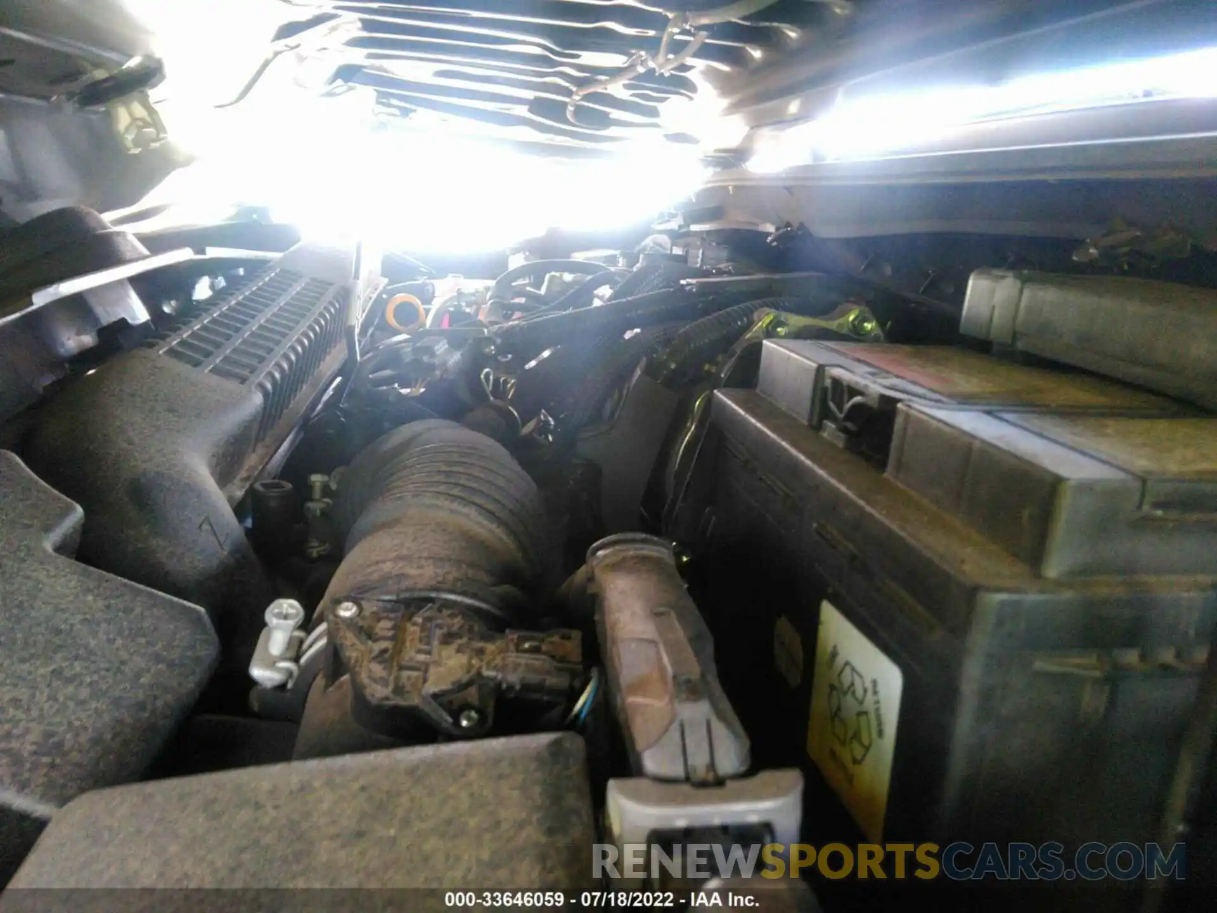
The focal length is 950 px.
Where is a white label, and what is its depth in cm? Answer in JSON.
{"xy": [853, 719], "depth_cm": 29.2}
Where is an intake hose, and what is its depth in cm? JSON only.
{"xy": [418, 560], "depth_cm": 36.3}
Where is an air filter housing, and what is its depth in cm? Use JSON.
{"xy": [198, 424], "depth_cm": 45.8}
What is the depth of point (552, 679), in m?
0.297
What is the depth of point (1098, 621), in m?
0.239
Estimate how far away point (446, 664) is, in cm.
29.4
